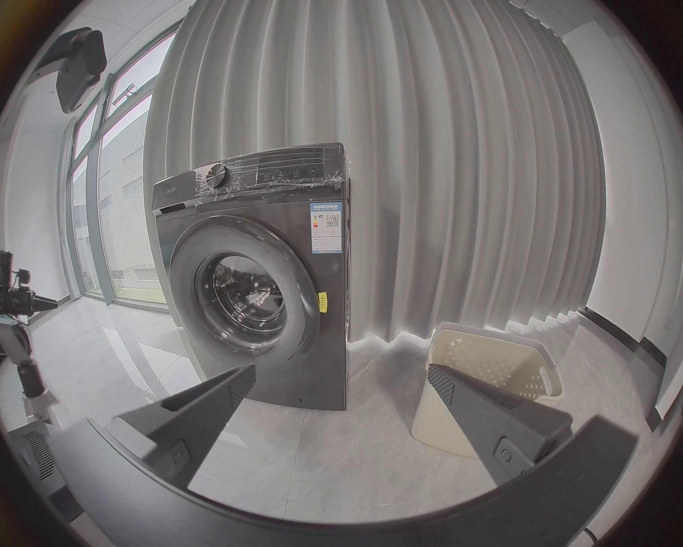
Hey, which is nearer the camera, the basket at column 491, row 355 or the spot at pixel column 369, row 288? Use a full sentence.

Measured from the camera, the closer of the basket at column 491, row 355 and the spot at pixel column 369, row 288 is the basket at column 491, row 355.

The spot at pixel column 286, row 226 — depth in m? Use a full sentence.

Along the camera's viewing axis, the spot at pixel column 286, row 226 is 0.391 metres out.

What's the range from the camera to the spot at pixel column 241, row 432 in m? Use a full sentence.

Along the camera's viewing axis, the spot at pixel column 241, row 432 is 0.481 metres out.

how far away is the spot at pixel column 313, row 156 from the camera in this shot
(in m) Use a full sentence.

The spot at pixel column 313, row 156 sits 0.341 metres from the camera.

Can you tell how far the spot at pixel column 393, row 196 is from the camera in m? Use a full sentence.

In this image, the depth of the spot at pixel column 393, row 196 is roughly 0.758 metres.

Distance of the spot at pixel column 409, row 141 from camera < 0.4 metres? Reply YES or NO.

NO.

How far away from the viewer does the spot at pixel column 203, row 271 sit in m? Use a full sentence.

Along the camera's viewing axis, the spot at pixel column 203, row 271 is 0.456 metres out.

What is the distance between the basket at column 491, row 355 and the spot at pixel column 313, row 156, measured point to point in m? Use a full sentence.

The basket at column 491, row 355 and the spot at pixel column 313, row 156 sit about 0.776 metres from each other.

